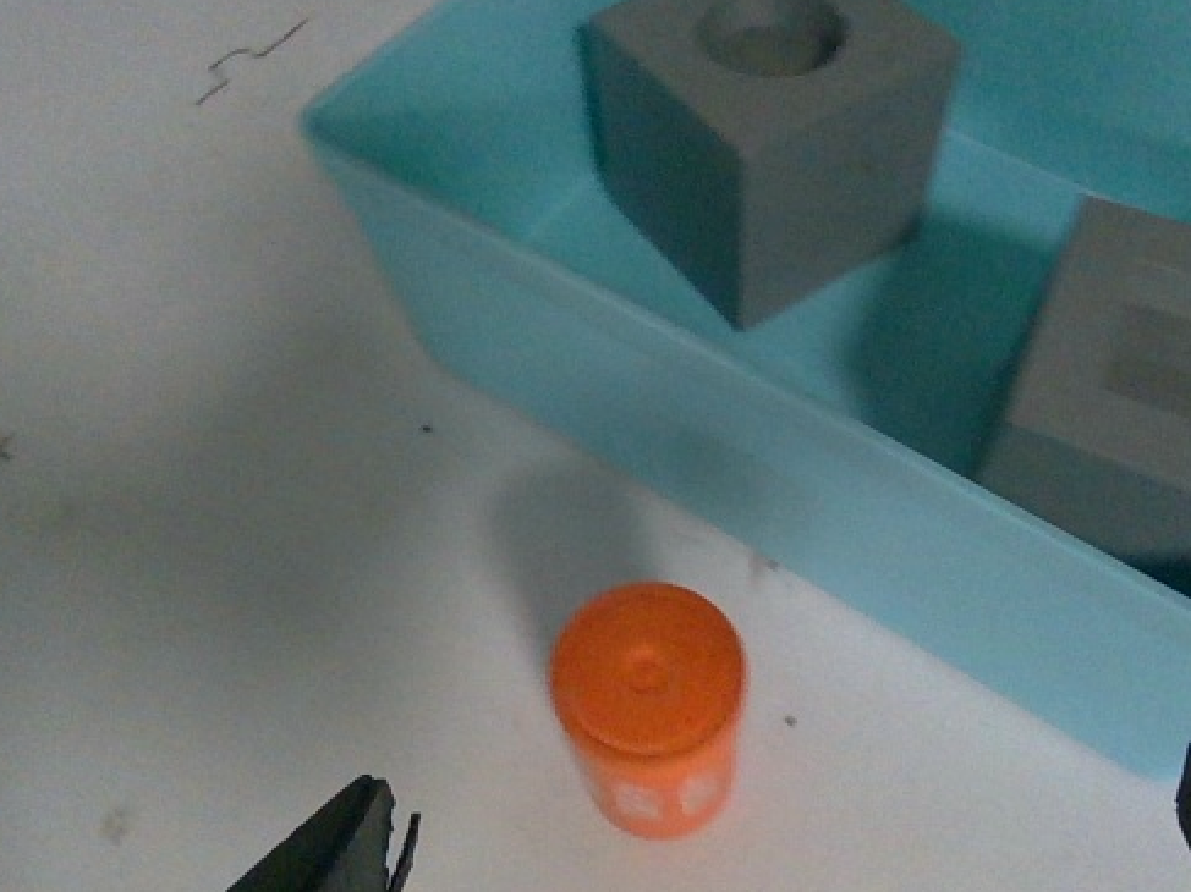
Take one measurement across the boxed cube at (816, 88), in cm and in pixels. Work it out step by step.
Real size ≈ 12.9 cm
Endpoints: (617, 202), (930, 24)
Size in the image = √((930 - 617)² + (202 - 24)²) = 360 px
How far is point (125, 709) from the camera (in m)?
0.31
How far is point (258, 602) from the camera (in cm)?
32.7
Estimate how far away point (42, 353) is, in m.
0.38
